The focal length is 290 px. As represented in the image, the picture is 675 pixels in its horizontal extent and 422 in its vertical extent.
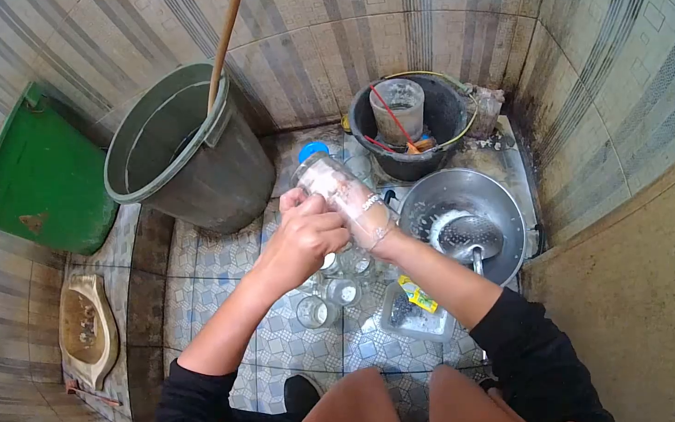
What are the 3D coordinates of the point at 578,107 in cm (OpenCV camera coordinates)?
(48.4, -22.4, 39.5)

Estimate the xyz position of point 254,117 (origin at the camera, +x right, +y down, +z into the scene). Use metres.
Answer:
(-0.262, -0.297, 0.841)

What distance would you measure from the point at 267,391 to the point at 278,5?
3.176 ft

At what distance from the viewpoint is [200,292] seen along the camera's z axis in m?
0.81

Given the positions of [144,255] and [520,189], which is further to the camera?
[144,255]

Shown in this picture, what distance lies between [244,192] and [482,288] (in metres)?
0.63

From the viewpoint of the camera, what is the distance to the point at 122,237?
77.0 centimetres

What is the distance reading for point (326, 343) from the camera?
675 millimetres

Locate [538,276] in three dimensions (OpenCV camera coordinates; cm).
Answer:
(41.9, 13.1, 47.4)

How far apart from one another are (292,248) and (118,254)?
2.783ft

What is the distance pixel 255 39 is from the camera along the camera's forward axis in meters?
0.59

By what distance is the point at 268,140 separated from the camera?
942mm

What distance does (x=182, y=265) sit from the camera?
2.822ft

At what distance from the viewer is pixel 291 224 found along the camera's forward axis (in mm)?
285

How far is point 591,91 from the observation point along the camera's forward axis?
33.8 centimetres

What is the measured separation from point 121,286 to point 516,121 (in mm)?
1384

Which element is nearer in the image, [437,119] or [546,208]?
[546,208]

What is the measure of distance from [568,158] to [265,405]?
3.247 ft

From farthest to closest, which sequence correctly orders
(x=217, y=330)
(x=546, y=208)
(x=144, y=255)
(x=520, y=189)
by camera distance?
(x=144, y=255)
(x=520, y=189)
(x=546, y=208)
(x=217, y=330)

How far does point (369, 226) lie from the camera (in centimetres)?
31.4

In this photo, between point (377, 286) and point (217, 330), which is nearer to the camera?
point (217, 330)

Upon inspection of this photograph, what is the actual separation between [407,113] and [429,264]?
0.47m

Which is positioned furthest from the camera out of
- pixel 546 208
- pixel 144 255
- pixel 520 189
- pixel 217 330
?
pixel 144 255
